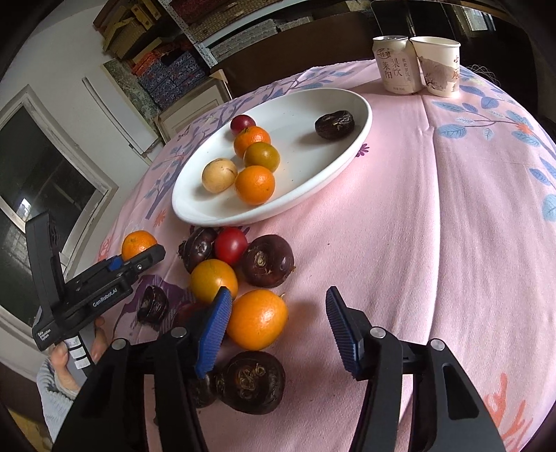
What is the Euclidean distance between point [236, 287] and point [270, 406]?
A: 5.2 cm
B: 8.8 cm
B
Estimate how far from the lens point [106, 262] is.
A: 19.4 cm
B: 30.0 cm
A
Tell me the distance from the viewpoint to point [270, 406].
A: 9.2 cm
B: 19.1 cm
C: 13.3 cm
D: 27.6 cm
A
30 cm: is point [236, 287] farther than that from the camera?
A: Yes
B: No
B
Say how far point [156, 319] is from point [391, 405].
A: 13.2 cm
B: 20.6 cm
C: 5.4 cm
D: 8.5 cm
B
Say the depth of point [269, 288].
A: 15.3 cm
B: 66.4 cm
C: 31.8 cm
A
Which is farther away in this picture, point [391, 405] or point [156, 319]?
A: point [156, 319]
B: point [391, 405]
A
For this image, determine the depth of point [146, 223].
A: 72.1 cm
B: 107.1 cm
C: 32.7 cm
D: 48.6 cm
C
